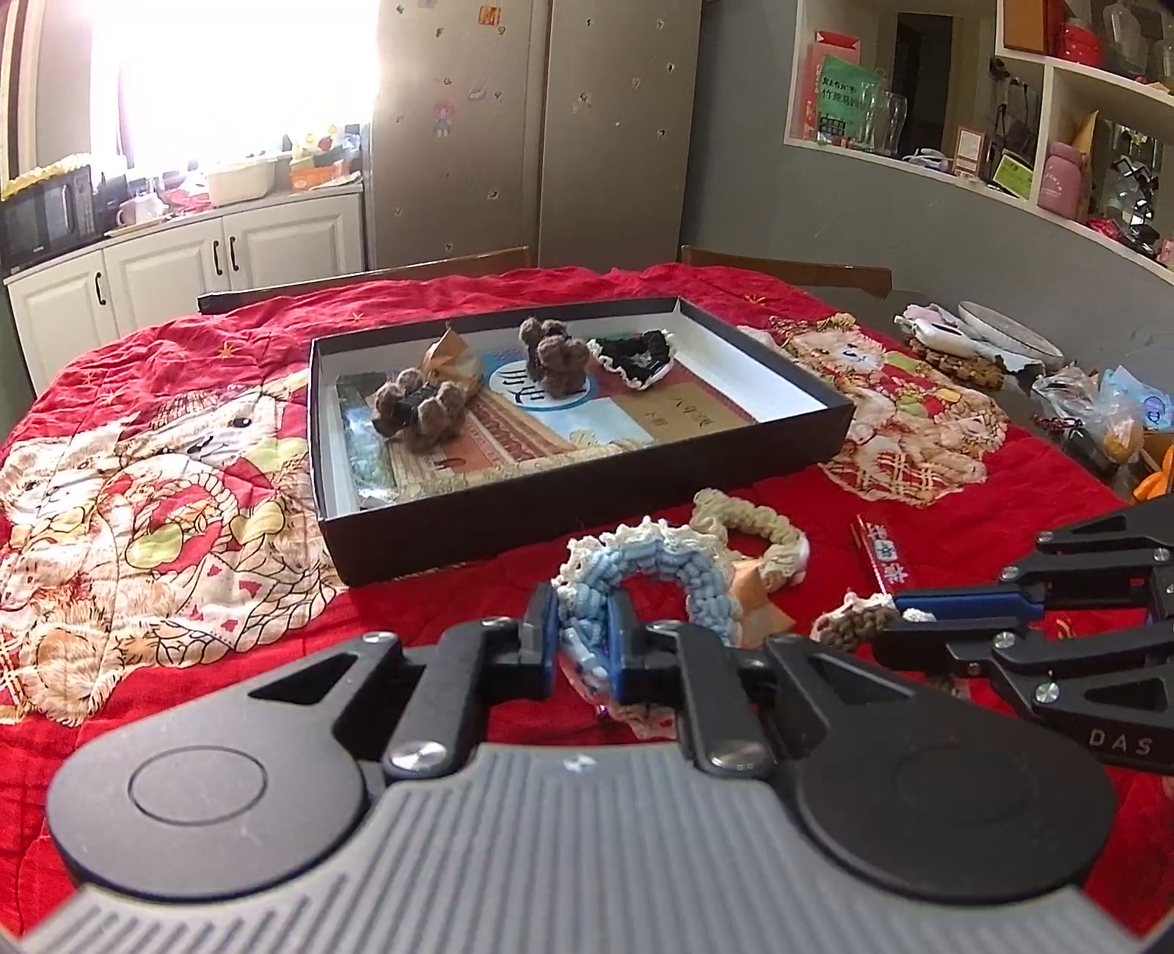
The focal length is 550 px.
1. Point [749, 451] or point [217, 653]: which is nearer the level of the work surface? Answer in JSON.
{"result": "point [217, 653]"}
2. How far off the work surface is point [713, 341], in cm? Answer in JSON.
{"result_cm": 1.6}
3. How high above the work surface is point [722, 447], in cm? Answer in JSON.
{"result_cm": 3.1}
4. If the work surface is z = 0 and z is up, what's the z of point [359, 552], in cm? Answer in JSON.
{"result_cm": 1.9}
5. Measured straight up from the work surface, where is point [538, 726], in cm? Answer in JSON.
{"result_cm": 0.0}
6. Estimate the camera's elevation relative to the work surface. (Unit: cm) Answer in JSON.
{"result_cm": 18.4}
